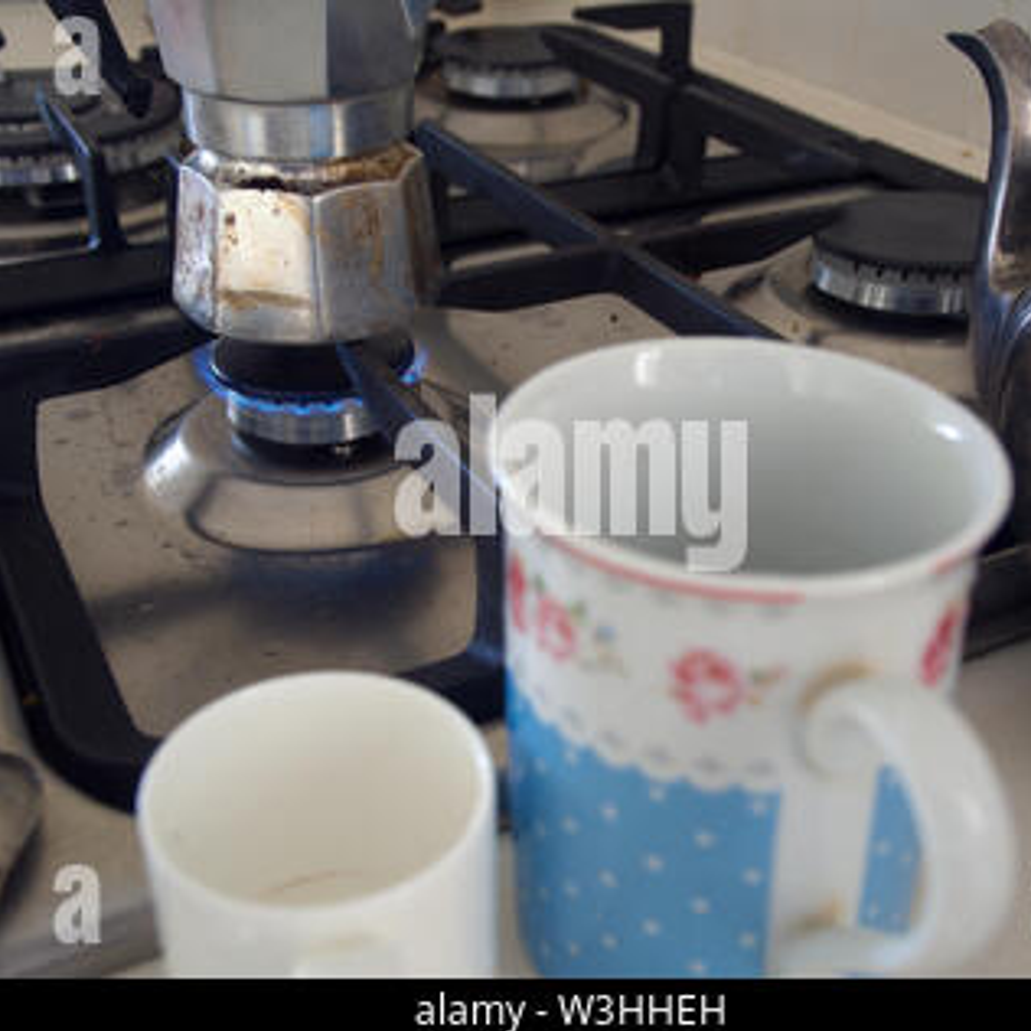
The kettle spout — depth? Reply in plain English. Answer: Close to 49.4 centimeters.
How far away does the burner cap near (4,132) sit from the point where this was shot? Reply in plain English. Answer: I'd say 69.9 centimeters.
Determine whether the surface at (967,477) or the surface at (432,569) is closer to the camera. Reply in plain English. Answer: The surface at (967,477), it seems.
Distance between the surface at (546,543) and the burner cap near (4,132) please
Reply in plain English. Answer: Around 41.7 centimeters, point to point.
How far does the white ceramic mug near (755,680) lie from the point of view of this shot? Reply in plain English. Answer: It's 34.3 centimeters away.
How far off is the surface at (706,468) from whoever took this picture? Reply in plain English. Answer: It's roughly 40.4 centimeters from the lens.
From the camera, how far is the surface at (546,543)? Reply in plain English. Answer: That's 35.0 centimeters.
